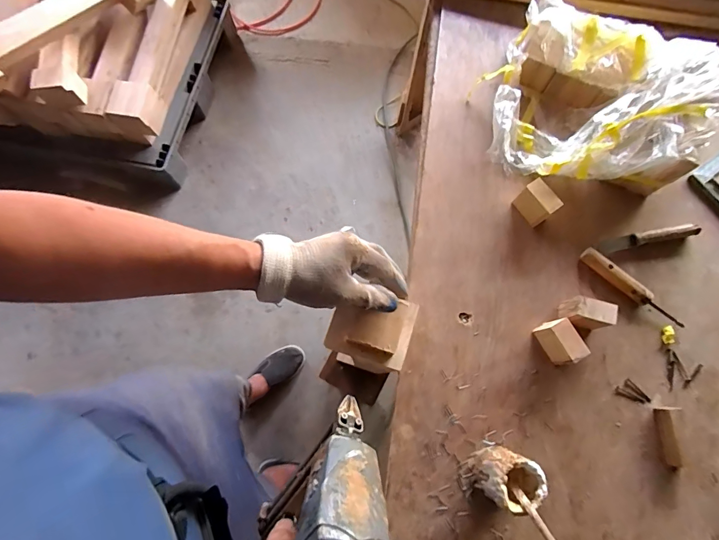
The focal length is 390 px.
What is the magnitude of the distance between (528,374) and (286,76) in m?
1.522

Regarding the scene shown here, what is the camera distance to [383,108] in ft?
5.113

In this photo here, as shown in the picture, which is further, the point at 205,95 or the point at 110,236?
the point at 205,95

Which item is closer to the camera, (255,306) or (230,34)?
(255,306)

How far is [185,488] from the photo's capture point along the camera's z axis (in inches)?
14.15

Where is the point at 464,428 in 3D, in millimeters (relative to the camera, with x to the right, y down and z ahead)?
(156, 234, 574)

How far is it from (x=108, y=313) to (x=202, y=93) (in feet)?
2.927

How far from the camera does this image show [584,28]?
0.667m

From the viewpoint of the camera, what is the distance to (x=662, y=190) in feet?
2.236

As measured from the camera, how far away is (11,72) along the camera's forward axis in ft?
3.556

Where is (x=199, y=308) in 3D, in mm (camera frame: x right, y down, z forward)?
(-574, 138, 1418)

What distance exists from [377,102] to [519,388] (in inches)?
51.68

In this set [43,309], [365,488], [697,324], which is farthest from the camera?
[43,309]

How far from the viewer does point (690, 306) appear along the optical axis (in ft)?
2.042

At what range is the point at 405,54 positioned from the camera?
5.126 ft

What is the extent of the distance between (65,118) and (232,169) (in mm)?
520

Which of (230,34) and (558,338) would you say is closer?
(558,338)

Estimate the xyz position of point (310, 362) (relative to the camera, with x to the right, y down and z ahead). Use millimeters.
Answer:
(-158, 302, 1285)

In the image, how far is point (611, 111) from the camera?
1.964 feet

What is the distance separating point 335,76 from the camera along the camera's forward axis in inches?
63.92

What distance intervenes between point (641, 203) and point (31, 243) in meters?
0.836

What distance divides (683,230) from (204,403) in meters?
0.837

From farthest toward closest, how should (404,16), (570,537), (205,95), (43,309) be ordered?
(404,16)
(205,95)
(43,309)
(570,537)
